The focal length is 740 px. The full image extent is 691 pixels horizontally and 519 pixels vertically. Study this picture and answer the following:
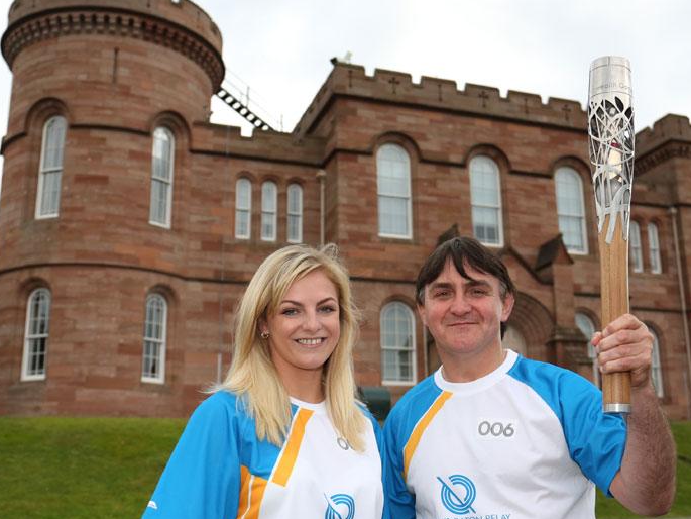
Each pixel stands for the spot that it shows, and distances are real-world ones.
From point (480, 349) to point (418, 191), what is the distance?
61.0 ft

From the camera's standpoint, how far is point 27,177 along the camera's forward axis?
1992 centimetres

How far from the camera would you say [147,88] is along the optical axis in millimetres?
20147

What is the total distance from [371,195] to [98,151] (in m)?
7.23

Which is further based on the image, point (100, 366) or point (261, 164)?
point (261, 164)

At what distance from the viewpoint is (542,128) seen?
22757 mm

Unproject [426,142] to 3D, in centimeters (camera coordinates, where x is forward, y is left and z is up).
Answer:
(2149, -236, 339)

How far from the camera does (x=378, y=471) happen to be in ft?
8.32

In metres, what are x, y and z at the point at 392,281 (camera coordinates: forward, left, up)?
(20.06, -1.30, -0.59)

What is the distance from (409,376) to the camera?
19892 millimetres

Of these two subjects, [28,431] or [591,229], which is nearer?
[28,431]

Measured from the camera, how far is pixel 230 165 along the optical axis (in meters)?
21.1

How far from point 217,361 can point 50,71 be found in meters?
8.92

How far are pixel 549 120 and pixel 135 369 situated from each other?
14171mm

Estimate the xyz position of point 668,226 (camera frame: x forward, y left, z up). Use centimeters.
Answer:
(2445, -1093, 112)

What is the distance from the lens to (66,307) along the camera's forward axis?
18389mm

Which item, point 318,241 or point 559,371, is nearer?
point 559,371

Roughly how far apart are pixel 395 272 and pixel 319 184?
3.66 metres

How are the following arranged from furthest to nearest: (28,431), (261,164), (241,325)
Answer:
(261,164)
(28,431)
(241,325)

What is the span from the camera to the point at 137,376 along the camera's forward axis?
60.2 ft

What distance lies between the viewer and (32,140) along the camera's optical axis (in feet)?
66.4

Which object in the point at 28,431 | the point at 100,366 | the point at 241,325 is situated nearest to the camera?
the point at 241,325

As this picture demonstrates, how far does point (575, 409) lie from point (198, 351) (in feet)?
58.1
